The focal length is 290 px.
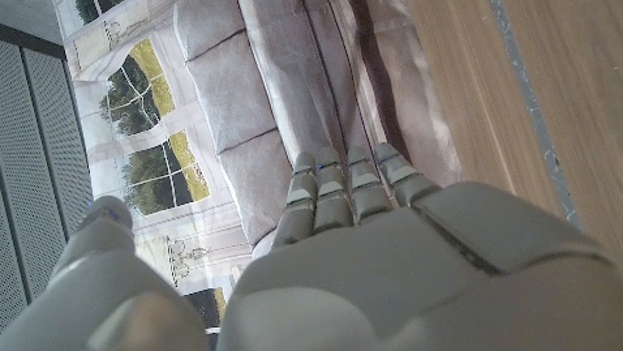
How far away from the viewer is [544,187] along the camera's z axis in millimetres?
312

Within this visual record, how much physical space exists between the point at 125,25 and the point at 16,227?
93.5cm

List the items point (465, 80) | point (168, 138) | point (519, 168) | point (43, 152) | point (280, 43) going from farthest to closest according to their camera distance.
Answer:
point (43, 152)
point (168, 138)
point (280, 43)
point (465, 80)
point (519, 168)

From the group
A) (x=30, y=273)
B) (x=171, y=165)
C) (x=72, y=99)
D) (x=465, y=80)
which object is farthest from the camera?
(x=72, y=99)

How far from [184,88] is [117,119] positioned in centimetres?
25.0

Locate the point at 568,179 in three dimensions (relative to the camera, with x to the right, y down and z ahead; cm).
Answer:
(22.9, 0.2, 27.2)

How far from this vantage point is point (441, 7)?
1.361 ft

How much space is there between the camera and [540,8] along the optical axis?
238 millimetres

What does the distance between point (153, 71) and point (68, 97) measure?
1161mm

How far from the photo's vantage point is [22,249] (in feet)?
3.553

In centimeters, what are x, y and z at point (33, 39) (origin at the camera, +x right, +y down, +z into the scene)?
(-131.8, -59.0, 129.4)

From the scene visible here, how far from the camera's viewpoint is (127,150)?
2.301 ft

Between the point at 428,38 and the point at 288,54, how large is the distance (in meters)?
0.247

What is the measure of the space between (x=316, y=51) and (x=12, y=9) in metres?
1.487

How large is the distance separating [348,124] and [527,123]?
31.1 cm

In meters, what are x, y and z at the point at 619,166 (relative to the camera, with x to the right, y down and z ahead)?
(0.217, -0.007, 0.216)

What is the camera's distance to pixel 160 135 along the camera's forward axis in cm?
69.1

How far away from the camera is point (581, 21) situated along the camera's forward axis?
0.206 meters

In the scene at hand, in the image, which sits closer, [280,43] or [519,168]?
[519,168]

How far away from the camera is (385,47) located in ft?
1.831

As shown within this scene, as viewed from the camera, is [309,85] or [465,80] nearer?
[465,80]

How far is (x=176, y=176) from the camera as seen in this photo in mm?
687

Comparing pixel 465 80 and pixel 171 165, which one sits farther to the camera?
pixel 171 165
